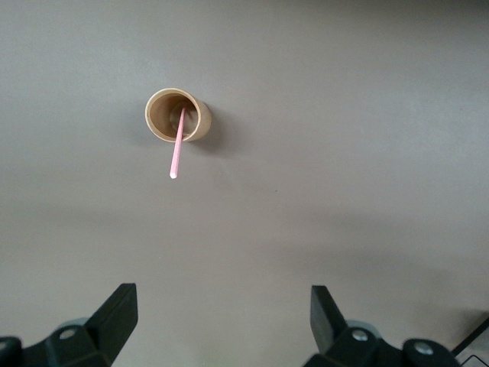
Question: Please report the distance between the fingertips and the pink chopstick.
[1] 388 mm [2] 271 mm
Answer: 2

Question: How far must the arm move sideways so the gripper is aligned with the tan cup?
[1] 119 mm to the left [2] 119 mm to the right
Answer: 1

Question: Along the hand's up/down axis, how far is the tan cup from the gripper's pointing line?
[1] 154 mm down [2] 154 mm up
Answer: 2

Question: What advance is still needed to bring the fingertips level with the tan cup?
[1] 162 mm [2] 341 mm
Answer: 2

